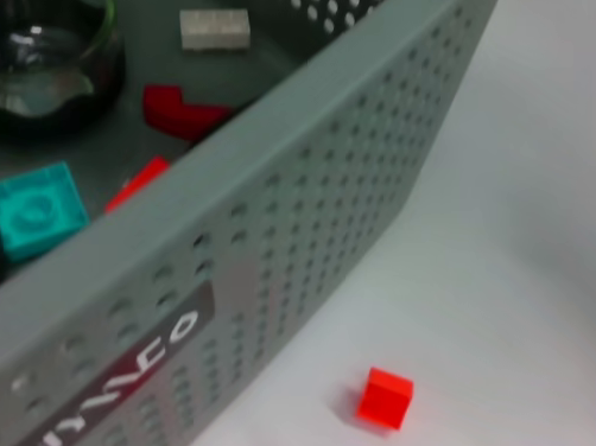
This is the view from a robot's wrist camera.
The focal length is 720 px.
Can you tell how far the turquoise block @ (x=36, y=210) is from the camera? Answer: approx. 27.5 centimetres
For my lab report, what is the width of the pale block @ (x=216, y=29)? Answer: approx. 1.9 centimetres
Depth to the pale block @ (x=216, y=29), please. Answer: approx. 33.6 centimetres
Check the length of the pale block @ (x=216, y=29). Answer: approx. 3.2 centimetres
